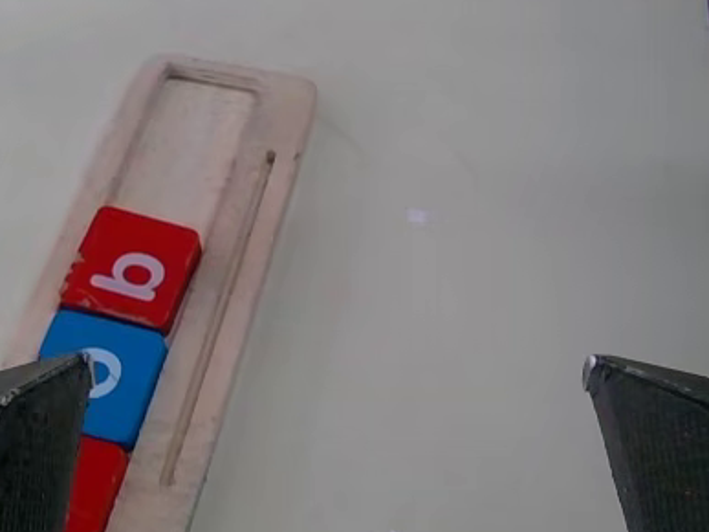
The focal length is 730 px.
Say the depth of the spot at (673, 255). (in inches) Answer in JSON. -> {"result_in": 8.8}
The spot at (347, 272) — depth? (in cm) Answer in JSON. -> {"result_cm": 20.9}
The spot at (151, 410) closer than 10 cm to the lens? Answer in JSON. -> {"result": false}
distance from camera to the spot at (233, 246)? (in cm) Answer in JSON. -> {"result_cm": 20.6}
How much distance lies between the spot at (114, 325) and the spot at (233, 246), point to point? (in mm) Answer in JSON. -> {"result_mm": 41}
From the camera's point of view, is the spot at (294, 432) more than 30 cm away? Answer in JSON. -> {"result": false}
